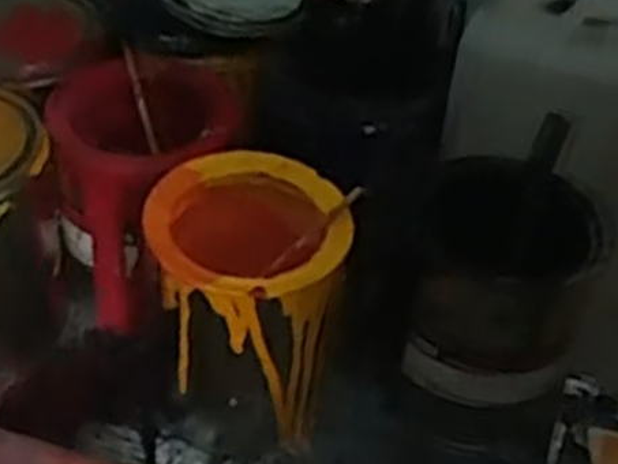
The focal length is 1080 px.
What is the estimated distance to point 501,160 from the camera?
62.2 centimetres

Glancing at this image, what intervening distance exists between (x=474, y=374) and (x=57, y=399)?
25.2 cm

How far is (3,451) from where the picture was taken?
0.54 m

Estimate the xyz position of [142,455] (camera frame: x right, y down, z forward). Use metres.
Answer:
(-0.097, 0.130, 0.624)

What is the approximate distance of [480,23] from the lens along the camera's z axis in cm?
63.1

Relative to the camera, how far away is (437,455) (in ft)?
2.09

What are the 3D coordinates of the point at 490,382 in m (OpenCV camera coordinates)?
(0.101, 0.084, 0.601)

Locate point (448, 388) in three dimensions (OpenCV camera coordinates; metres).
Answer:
(0.079, 0.089, 0.610)

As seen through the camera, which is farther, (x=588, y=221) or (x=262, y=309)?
(x=588, y=221)

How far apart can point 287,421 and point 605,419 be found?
0.674 feet

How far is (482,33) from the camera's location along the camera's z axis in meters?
0.63

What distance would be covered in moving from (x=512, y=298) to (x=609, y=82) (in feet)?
0.47

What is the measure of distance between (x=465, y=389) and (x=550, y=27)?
0.697 ft

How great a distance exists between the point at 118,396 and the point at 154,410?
0.03 metres

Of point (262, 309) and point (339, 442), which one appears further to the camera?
point (339, 442)

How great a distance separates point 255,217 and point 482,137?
141 mm

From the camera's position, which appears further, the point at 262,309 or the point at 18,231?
the point at 18,231

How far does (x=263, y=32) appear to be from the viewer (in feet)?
2.19

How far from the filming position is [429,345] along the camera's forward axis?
1.955 feet

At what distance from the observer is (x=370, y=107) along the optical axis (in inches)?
25.35

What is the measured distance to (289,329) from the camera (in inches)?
21.88
